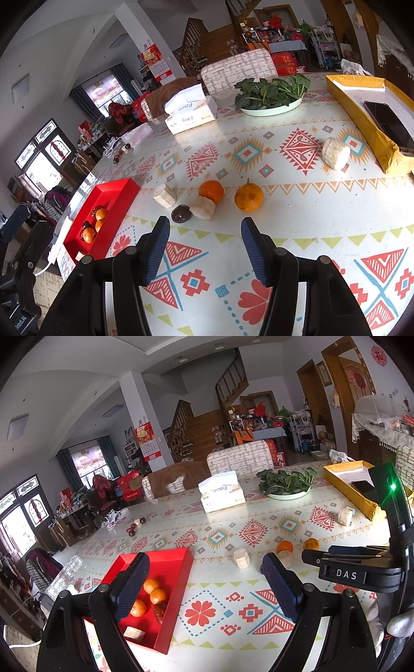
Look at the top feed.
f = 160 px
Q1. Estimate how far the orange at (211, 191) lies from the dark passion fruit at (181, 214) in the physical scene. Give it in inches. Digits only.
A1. 1.9

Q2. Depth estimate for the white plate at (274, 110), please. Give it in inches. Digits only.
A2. 11.2

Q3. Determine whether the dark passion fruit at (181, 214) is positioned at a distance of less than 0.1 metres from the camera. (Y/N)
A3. N

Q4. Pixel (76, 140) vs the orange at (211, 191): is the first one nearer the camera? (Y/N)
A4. N

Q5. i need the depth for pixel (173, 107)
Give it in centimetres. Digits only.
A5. 43.0

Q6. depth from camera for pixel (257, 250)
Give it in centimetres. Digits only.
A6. 8.1

